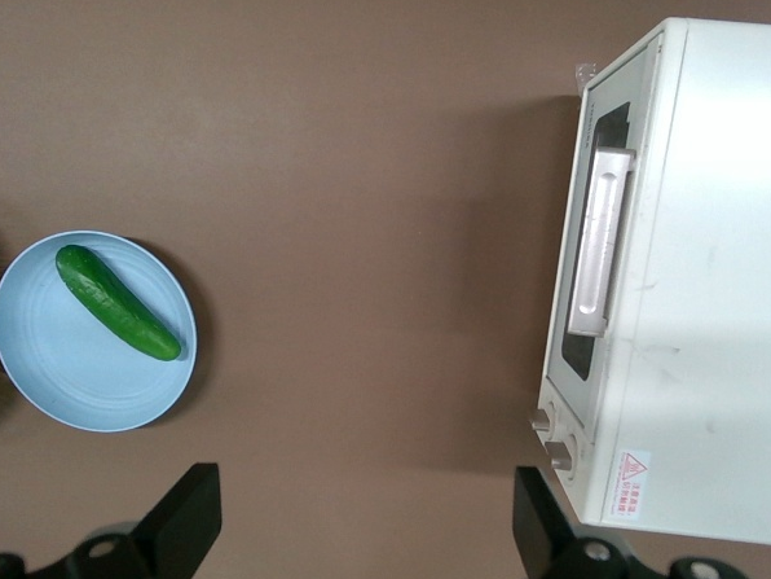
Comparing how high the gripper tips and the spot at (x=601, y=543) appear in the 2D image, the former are higher.
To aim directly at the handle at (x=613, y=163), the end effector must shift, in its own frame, up.
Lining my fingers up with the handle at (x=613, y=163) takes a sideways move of 5.9 inches right.
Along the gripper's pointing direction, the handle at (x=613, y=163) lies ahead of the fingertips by 8.0 inches.
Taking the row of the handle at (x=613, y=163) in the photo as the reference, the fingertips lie below it.
